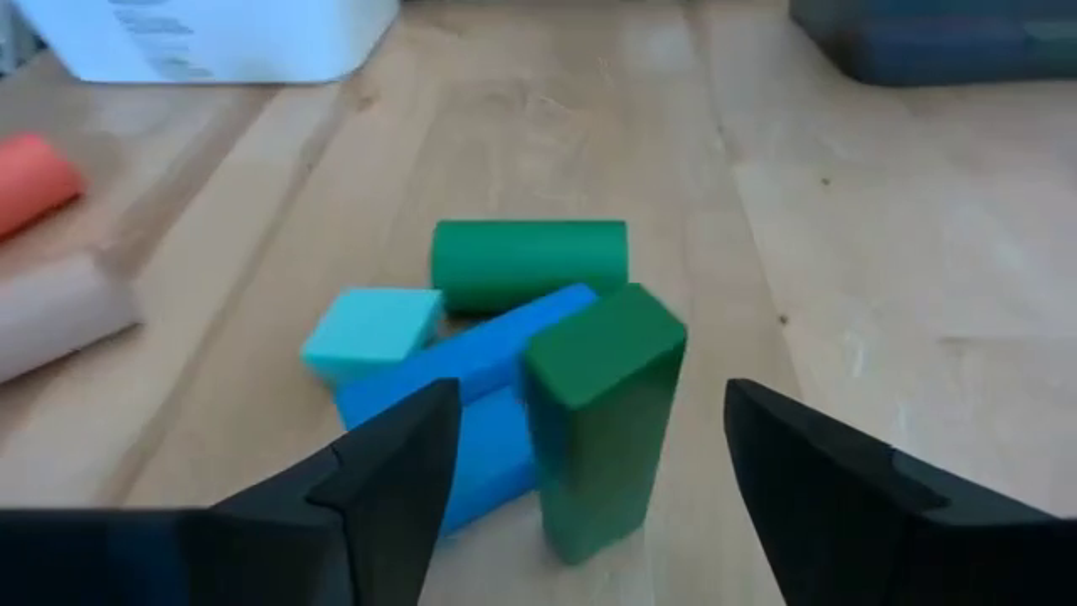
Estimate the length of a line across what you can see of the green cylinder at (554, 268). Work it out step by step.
Actual size ~ 6.1 cm
Edge pixels: (429, 268), (628, 268)
Size in pixels = 628 - 429 = 199 px
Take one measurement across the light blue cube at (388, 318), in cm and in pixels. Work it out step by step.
Actual size ~ 4.4 cm
Edge pixels: (300, 356), (441, 297)
Size in pixels = sqrt((441 - 300)**2 + (356 - 297)**2) = 153 px
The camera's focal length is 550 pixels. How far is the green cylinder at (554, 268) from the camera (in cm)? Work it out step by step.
Distance from the camera = focal length * actual size / size in pixels = 550 * 6.1 / 199 = 16.9 cm
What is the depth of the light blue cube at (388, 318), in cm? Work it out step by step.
Distance from the camera = focal length * actual size / size in pixels = 550 * 4.4 / 153 = 15.8 cm
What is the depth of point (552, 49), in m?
0.328
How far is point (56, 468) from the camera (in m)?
0.152
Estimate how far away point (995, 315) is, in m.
0.175
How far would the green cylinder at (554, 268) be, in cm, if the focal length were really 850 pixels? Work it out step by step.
Distance from the camera = focal length * actual size / size in pixels = 850 * 6.1 / 199 = 26.1 cm
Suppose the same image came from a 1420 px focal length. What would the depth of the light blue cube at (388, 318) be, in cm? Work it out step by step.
Distance from the camera = focal length * actual size / size in pixels = 1420 * 4.4 / 153 = 40.8 cm
